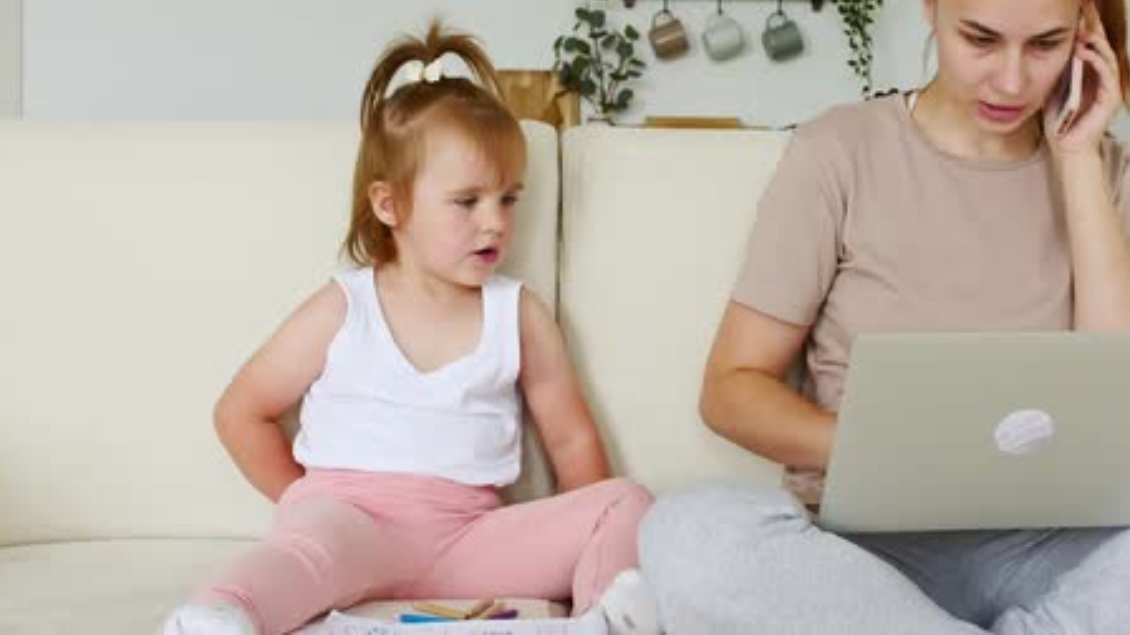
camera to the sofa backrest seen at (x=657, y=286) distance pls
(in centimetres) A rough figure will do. 221 cm
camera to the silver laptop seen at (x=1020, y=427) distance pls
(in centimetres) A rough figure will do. 176 cm
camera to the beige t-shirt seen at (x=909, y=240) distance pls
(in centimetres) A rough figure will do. 212 cm
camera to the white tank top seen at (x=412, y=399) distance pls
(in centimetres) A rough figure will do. 212 cm
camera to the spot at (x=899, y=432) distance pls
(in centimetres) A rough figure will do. 176 cm
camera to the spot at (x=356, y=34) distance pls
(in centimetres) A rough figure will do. 456 cm
